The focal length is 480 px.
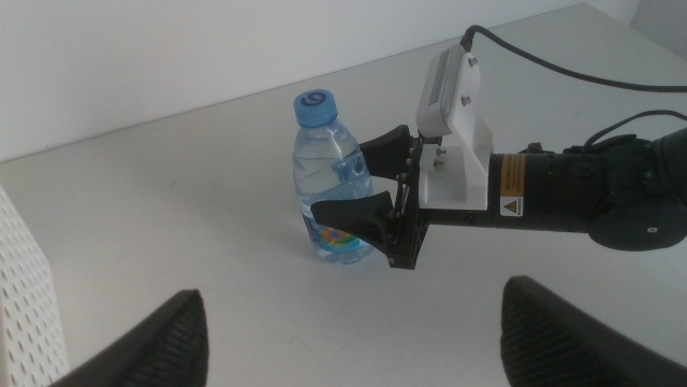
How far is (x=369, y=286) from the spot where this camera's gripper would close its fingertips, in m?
0.326

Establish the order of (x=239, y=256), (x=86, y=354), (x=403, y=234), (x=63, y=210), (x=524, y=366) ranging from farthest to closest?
1. (x=63, y=210)
2. (x=239, y=256)
3. (x=86, y=354)
4. (x=403, y=234)
5. (x=524, y=366)

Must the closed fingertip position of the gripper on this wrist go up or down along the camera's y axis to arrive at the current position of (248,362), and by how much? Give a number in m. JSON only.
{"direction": "down", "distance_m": 0.106}

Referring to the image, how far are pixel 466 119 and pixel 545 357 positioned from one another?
8.27 inches

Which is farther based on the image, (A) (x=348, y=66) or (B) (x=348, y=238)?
(A) (x=348, y=66)

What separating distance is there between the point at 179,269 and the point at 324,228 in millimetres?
152

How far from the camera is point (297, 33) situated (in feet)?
1.938

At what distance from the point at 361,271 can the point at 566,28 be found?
21.21 inches

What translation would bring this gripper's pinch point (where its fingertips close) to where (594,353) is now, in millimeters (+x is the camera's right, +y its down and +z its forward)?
(37, -2, -37)

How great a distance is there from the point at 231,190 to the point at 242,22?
0.629ft

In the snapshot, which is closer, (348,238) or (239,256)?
(348,238)

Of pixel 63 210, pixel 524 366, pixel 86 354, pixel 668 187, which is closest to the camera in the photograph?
pixel 524 366

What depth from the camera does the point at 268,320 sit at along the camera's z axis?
417 millimetres

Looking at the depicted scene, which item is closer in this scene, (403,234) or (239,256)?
(403,234)

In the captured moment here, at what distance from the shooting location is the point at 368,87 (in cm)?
64.1

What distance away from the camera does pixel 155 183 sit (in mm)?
532

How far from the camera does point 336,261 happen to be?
449mm

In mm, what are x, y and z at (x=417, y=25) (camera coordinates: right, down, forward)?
(93, -233, 664)

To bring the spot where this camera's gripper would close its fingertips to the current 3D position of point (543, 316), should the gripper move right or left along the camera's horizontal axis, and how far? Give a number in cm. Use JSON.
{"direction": "right", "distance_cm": 3.5}

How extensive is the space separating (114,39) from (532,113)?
48.4 cm

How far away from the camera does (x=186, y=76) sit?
0.571m

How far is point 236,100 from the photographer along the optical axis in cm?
62.6

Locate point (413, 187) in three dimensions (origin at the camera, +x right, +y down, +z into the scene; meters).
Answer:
(0.045, -0.006, 0.338)

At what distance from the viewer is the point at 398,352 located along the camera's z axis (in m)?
0.397

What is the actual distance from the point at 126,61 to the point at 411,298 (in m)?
0.390

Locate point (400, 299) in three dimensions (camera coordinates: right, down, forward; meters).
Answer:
(0.046, 0.091, 0.430)

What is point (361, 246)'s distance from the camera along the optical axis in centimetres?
43.4
